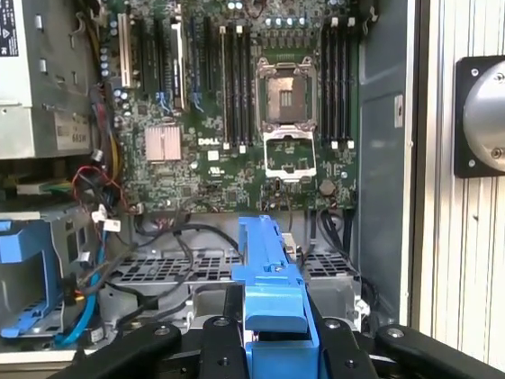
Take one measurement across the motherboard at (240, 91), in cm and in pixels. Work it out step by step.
Real span: about 31.5 cm
Endpoints: (108, 94), (356, 90)
Apparent span = sqrt((356 - 108)^2 + (94 - 90)^2) = 248 px
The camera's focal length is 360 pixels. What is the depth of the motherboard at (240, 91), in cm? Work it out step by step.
Depth = focal length * real span / apparent span = 360 * 31.5 / 248 = 45.7 cm
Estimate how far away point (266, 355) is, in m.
0.106
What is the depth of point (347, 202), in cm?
48.0
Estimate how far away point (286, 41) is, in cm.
44.1
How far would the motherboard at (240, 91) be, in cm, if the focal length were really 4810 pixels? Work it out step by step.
Depth = focal length * real span / apparent span = 4810 * 31.5 / 248 = 610.9 cm
